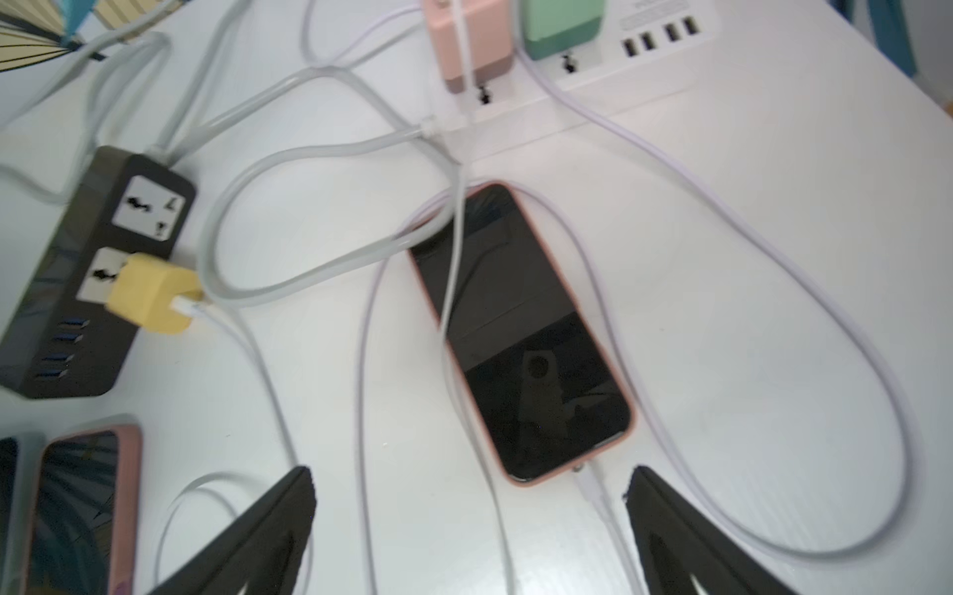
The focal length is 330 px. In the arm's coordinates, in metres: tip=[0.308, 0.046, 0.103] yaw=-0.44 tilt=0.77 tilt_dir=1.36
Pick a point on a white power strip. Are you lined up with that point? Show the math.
White power strip: at (644, 46)
Spot straight below the gripper: (503, 445)
Gap right in the image ≈ 0.084 m
Gap up in the image ≈ 0.199 m
Image right, in the arm's axes = (cos(yaw), sin(yaw)) = (cos(-0.44), sin(-0.44)) = (0.905, -0.426)
Image up, in the arm's axes = (-sin(yaw), cos(yaw)) = (0.426, 0.905)
Move = gap right * image right + gap up * image up = 0.084 * (0.905, -0.426) + 0.199 * (0.426, 0.905) = (0.161, 0.144) m
New position = tip + move = (0.308, 0.046) + (0.161, 0.144) = (0.469, 0.190) m
Length of the move = sqrt(0.161^2 + 0.144^2) = 0.216 m
Lined up (within 0.02 m)? 0.216 >= 0.02, so no
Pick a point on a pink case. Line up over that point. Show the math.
Pink case: at (521, 334)
Spot straight below the gripper: (503, 445)
Gap right in the image ≈ 0.010 m
Gap up in the image ≈ 0.053 m
Image right, in the arm's axes = (cos(yaw), sin(yaw)) = (cos(-0.44), sin(-0.44)) = (0.905, -0.426)
Image up, in the arm's axes = (-sin(yaw), cos(yaw)) = (0.426, 0.905)
Move = gap right * image right + gap up * image up = 0.010 * (0.905, -0.426) + 0.053 * (0.426, 0.905) = (0.032, 0.044) m
New position = tip + move = (0.308, 0.046) + (0.032, 0.044) = (0.340, 0.090) m
Length of the move = sqrt(0.032^2 + 0.044^2) = 0.054 m
Already lined up (within 0.02 m)? 0.054 >= 0.02, so no
